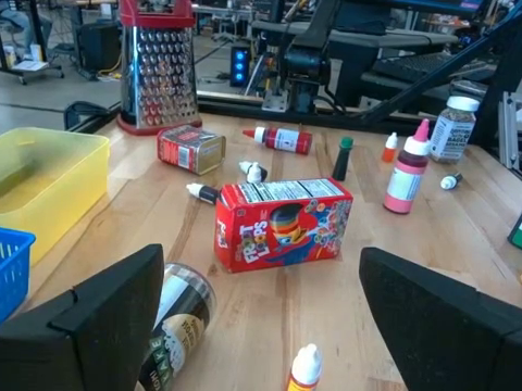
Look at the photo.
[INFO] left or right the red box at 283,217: right
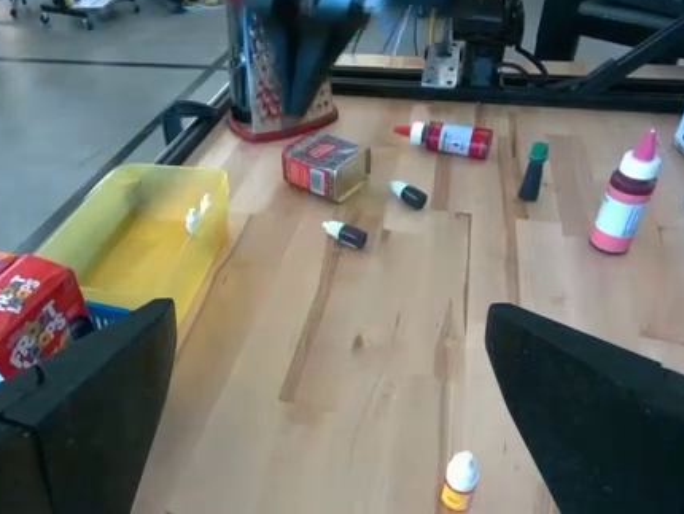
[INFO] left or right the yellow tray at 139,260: left
